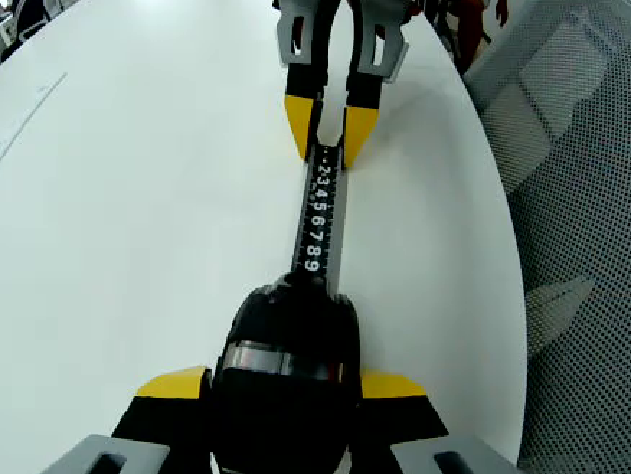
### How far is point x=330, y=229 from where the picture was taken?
185 mm

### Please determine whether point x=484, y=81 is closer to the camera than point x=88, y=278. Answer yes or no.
No

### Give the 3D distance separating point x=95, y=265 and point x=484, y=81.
406 mm

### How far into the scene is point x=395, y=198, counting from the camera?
203 mm

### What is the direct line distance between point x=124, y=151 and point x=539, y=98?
390 mm

